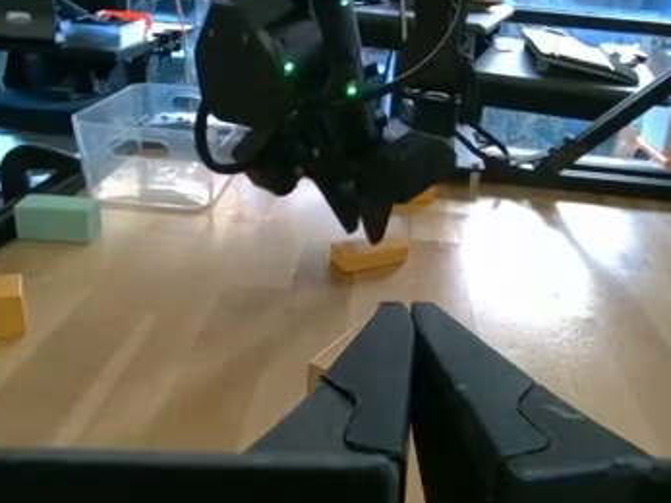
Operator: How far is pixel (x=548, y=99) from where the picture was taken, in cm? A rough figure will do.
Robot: 109 centimetres
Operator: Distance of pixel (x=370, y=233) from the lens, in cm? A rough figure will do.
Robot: 51 centimetres
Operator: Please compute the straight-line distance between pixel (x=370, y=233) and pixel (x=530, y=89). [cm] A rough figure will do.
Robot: 72 centimetres
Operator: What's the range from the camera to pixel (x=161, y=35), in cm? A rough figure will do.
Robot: 234 centimetres
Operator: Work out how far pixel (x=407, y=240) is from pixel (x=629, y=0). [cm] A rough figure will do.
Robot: 309 centimetres
